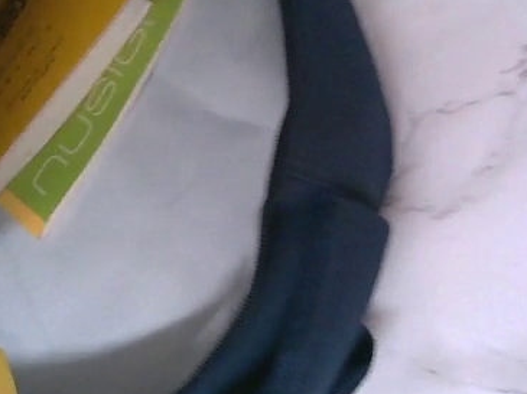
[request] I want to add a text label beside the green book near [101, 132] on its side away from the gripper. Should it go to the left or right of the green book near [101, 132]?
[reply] left
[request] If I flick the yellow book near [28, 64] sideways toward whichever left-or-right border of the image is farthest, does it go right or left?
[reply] right
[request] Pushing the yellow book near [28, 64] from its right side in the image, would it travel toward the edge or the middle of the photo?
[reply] the edge
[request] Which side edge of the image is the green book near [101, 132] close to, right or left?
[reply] left
